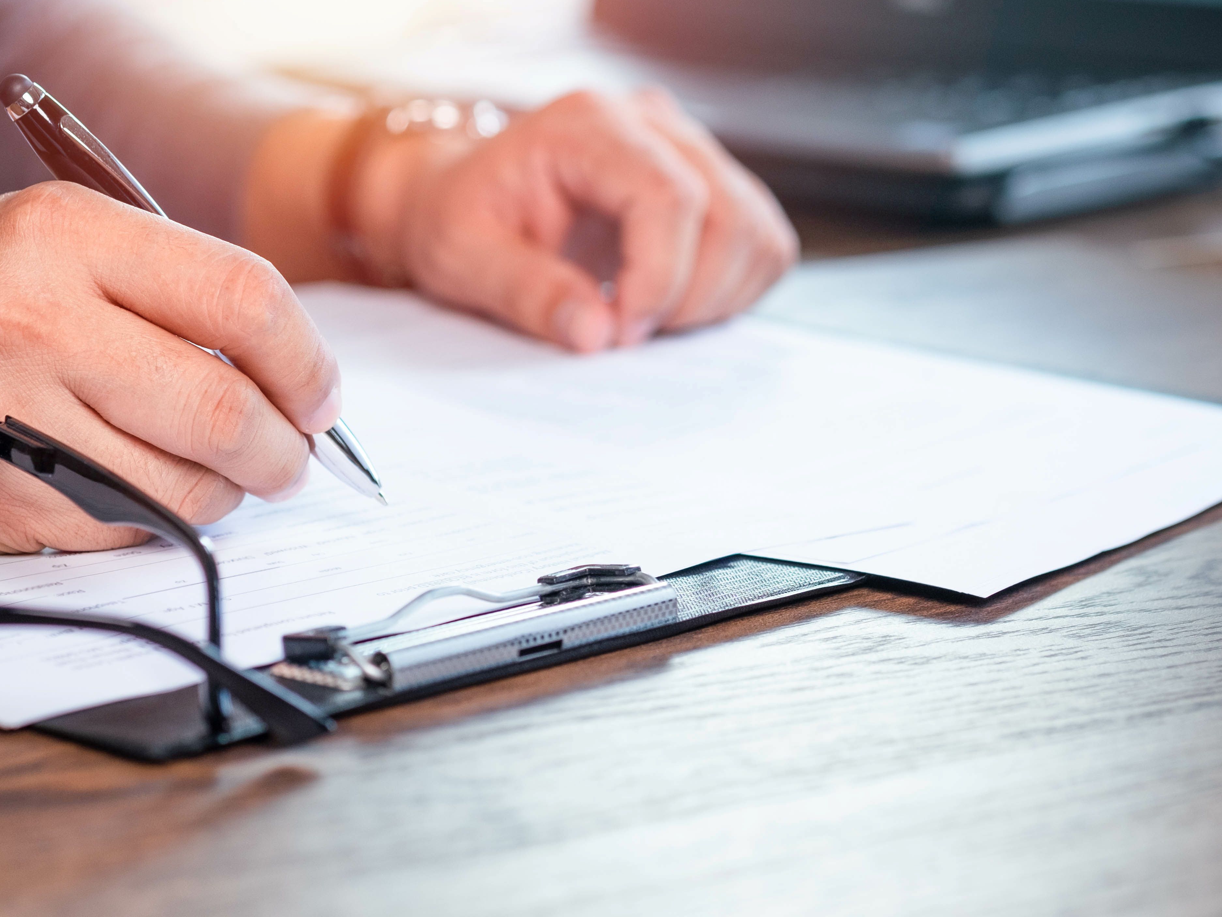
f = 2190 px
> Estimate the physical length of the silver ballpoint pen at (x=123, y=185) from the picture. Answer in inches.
around 6.0 inches
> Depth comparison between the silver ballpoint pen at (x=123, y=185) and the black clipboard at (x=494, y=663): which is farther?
The silver ballpoint pen sits farther back.
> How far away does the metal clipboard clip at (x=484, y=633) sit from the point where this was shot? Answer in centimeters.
Close to 49.8 centimeters.
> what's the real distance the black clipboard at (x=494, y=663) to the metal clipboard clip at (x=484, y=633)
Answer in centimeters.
Roughly 0.7 centimeters.
